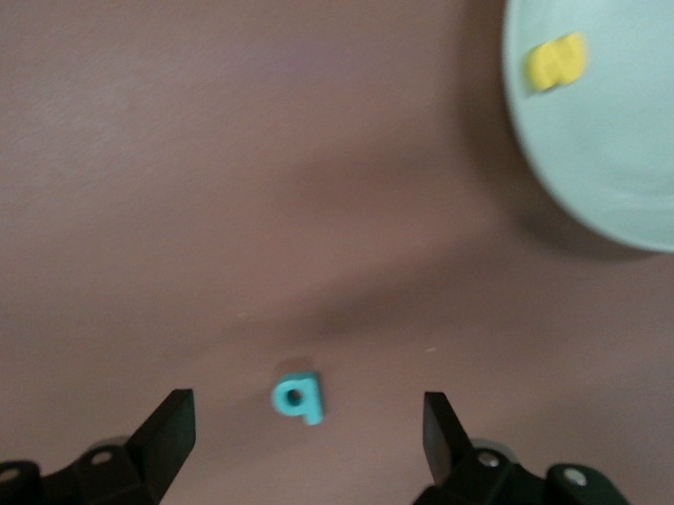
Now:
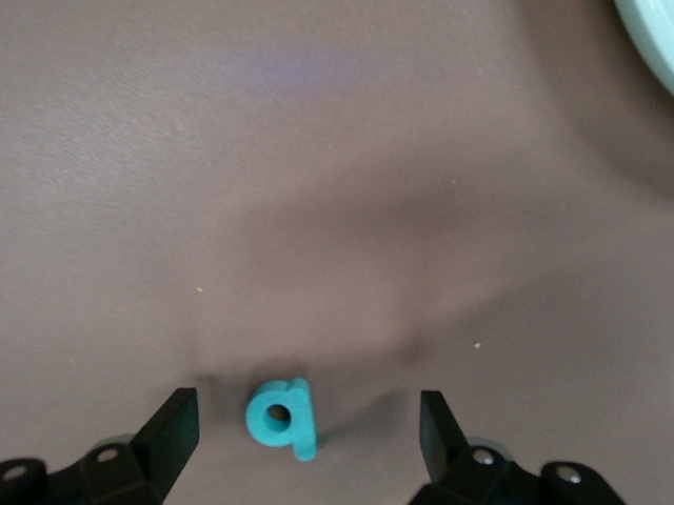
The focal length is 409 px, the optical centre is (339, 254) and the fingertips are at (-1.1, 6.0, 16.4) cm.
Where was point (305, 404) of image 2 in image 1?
[314, 388]
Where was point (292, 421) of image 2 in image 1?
[304, 399]
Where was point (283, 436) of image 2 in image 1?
[297, 409]
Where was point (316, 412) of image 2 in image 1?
[321, 393]
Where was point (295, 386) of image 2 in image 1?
[307, 377]
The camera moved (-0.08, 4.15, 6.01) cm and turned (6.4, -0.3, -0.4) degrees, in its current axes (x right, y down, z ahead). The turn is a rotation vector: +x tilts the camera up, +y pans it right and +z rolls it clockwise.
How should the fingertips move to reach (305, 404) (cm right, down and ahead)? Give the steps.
Match in image 1: (314, 388)
Lens distortion: small
Without the rotation = (314, 388) rotated by (-6.4, 0.3, 0.4) degrees = (314, 441)
Parallax in y = 441 − 404 = 37 px
Pixels from centre = 441 − 254 = 187 px
Depth = (focal length × move down − pixels from centre × move ahead) / parallax = (409 × 4.15 − 187 × 6.01) / 37 = (1697.35 − 1123.87) / 37 = 573.48 / 37 = 15.5 cm
Right of the camera = (x − centre x) × depth / focal length = (305 − 339) × 15.5 / 409 = -1.3 cm
Down from the camera = (y − centre y) × depth / focal length = (404 − 254) × 15.5 / 409 = 5.7 cm
Offset = (right, down, depth) − fingertips = (-1.3, 5.7, 15.5) − (-1.1, 6.0, 16.4) = (-0.2, -0.3, -0.9) cm
Between the fingers? yes
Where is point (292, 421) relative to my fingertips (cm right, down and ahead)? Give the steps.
Match in image 1: (304, 399)
Lens distortion: small
Without the rotation = (304, 399) rotated by (-6.4, 0.3, 0.4) degrees = (303, 452)
Parallax in y = 452 − 421 = 31 px
Pixels from centre = 452 − 254 = 198 px
Depth = (focal length × move down − pixels from centre × move ahead) / parallax = (409 × 4.15 − 198 × 6.01) / 31 = (1697.35 − 1189.98) / 31 = 507.37 / 31 = 16.4 cm
Right of the camera = (x − centre x) × depth / focal length = (292 − 339) × 16.4 / 409 = -1.9 cm
Down from the camera = (y − centre y) × depth / focal length = (421 − 254) × 16.4 / 409 = 6.7 cm
Offset = (right, down, depth) − fingertips = (-1.9, 6.7, 16.4) − (-1.1, 6.0, 16.4) = (-0.8, 0.7, 0.0) cm
Between the fingers? yes
